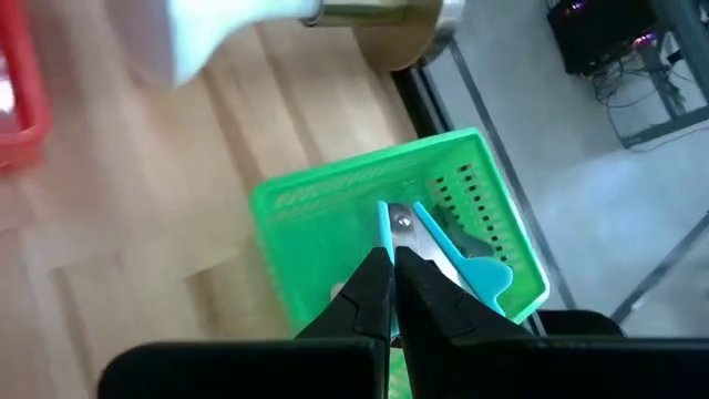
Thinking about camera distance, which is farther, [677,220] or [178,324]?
[677,220]

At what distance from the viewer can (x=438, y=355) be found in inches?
2.50

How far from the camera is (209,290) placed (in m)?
0.18

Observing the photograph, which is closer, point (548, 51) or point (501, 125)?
point (501, 125)

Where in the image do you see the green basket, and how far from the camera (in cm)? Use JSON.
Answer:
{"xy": [331, 191], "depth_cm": 19.4}

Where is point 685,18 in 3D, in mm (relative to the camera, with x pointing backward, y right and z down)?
(-1773, 1612, -900)

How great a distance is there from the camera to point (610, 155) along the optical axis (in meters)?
2.16

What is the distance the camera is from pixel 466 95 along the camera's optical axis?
1.68 meters

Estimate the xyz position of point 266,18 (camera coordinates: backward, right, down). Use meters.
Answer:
(-0.187, -0.049, -0.095)

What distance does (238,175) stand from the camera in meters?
0.20

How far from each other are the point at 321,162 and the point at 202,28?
0.10m

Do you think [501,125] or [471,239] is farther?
[501,125]

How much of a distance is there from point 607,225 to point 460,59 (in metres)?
1.19

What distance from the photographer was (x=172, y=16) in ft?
0.44

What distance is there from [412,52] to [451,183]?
0.290 ft

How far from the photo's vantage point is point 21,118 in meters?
0.12

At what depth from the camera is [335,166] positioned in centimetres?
17.0

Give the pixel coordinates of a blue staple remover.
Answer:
[444, 246]

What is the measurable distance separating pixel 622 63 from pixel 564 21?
1.479 ft
